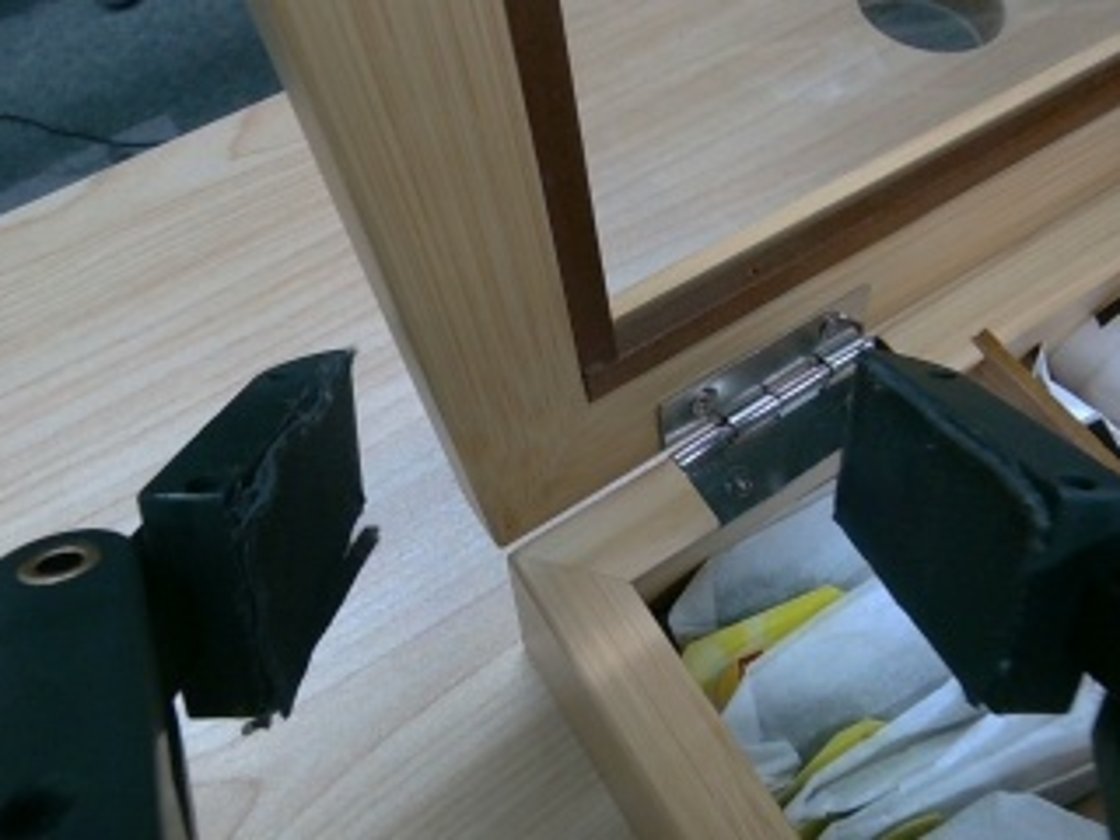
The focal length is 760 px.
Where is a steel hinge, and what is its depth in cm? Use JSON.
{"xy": [754, 425], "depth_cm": 11.1}
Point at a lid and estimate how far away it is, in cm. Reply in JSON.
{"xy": [831, 152], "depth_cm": 23.3}
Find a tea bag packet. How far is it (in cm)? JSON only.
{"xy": [855, 666], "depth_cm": 12.3}
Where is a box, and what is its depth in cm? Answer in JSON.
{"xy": [1062, 180], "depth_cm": 12.2}
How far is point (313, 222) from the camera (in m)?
0.221
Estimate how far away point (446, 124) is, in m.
0.065
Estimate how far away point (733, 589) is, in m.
0.124
